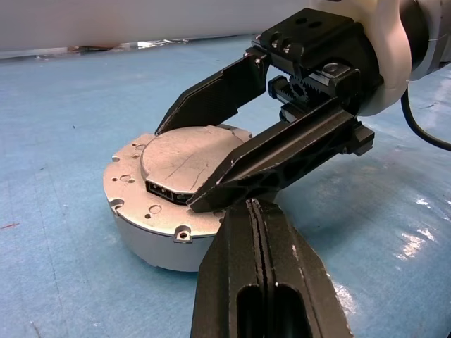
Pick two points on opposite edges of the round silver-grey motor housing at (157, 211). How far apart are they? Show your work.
True size ≈ 7.2 cm
Opposite edges: (141, 257), (187, 127)
Size in pixels = √((187 - 141)² + (257 - 127)²) = 138 px
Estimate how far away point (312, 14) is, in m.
0.138
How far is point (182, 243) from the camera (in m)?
0.110
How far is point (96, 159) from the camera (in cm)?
21.9
